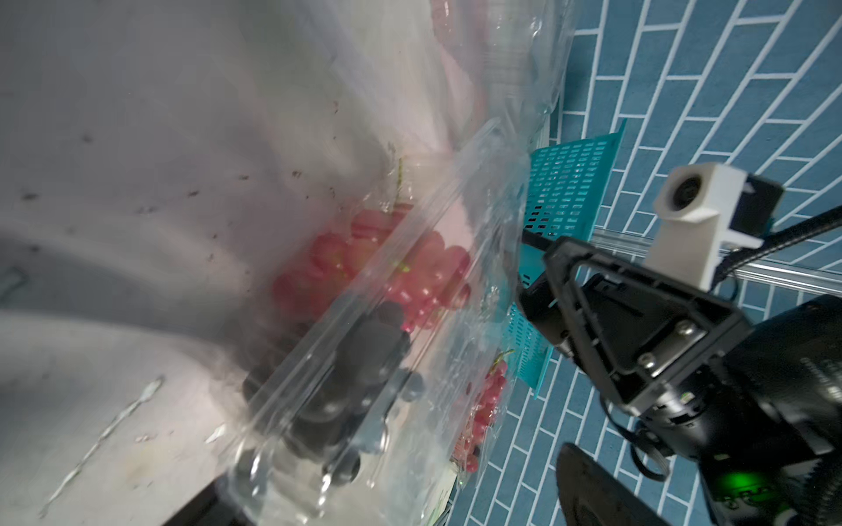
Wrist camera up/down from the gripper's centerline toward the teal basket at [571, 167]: up
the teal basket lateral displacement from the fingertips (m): right: 0.19
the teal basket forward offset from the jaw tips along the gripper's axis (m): 0.31
